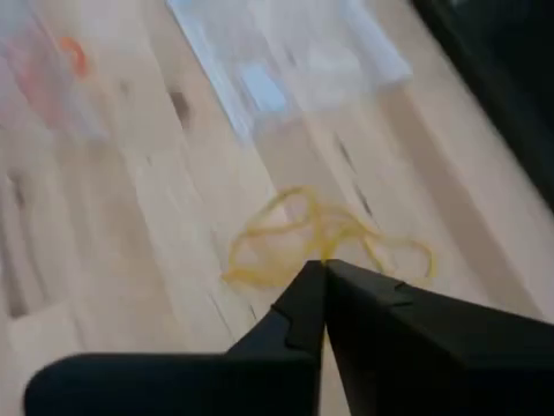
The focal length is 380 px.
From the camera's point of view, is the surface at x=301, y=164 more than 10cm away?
yep
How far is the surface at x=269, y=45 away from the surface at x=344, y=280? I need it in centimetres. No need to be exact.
around 27cm
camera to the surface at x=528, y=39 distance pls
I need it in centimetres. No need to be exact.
around 35cm
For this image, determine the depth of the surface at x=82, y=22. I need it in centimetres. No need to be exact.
around 30cm
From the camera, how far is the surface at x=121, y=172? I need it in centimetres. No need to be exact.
around 26cm
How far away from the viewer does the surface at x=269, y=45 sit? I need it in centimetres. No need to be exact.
around 30cm
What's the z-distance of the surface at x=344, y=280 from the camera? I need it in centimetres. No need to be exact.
around 9cm
